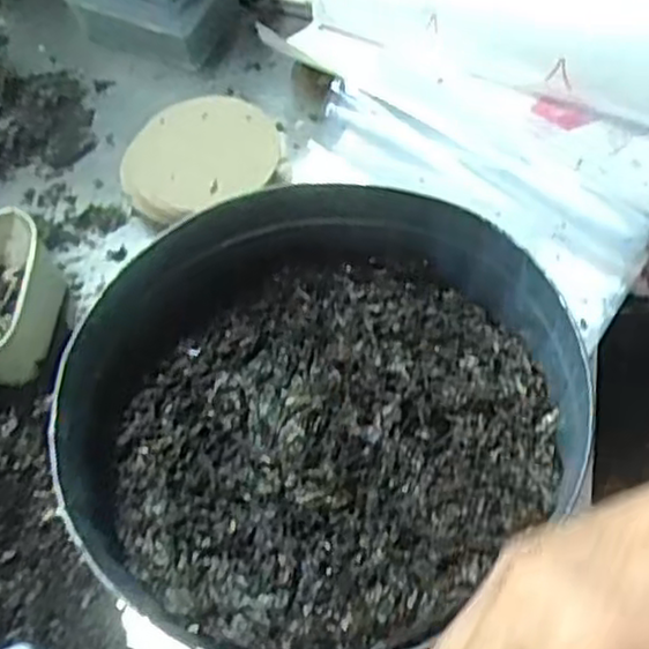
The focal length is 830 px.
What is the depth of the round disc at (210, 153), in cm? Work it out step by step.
Edges: (120, 185), (276, 123)
Actual size ≈ 18.4 cm
Size in pixels = sqrt((276 - 120)^2 + (185 - 123)^2) = 168 px
Depth = focal length * actual size / size in pixels = 830 * 18.4 / 168 = 90.9 cm
